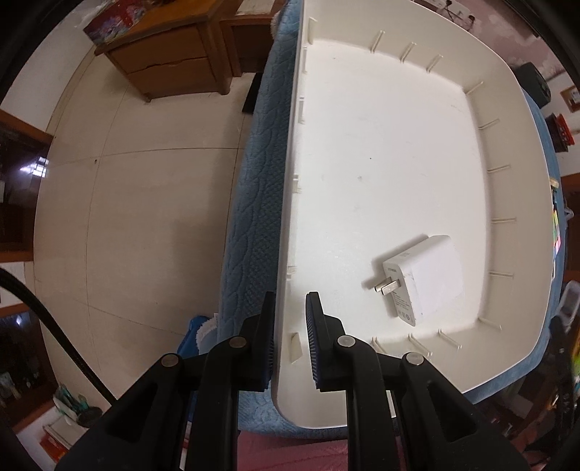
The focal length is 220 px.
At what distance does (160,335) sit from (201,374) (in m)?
1.251

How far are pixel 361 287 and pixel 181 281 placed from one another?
104.0 centimetres

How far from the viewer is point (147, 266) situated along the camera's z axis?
3.295ft

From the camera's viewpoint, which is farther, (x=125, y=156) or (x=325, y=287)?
(x=125, y=156)

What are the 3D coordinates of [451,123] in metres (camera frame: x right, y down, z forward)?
(0.205, -0.154, 0.199)

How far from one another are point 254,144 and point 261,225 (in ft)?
0.277

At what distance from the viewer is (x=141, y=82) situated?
2.671 feet

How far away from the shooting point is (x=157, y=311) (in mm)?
1001

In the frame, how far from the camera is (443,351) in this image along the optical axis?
7.40 inches

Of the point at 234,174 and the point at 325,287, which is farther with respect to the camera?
the point at 234,174

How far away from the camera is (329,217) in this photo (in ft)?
0.647

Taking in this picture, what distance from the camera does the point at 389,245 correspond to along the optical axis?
0.660 feet

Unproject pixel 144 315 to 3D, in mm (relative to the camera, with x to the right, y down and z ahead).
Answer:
(-823, 404, 994)

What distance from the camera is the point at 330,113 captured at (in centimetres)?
18.8

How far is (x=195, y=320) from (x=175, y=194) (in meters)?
0.658

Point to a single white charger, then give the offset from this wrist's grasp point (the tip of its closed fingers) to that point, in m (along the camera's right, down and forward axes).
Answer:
(424, 275), offset (0.124, -0.004, 0.048)

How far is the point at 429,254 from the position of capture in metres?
0.180

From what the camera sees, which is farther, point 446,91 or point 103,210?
point 103,210
